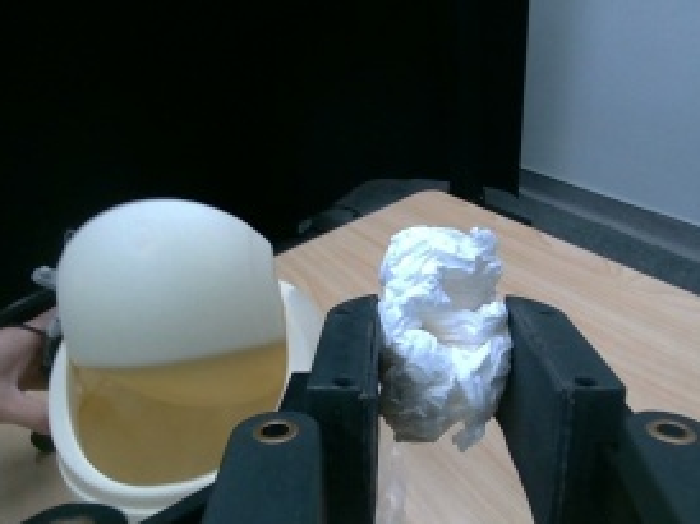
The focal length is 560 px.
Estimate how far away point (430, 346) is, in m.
0.09
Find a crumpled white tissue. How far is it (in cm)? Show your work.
Pixel: (443, 336)
Edge pixels: (445, 228), (445, 433)
Apparent span = 433 - 228 = 205 px
Actual span ~ 3.7 cm
Depth = focal length * actual span / apparent span = 560 * 3.7 / 205 = 10.1 cm
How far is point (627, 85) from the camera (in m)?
1.54
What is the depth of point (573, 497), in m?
0.08
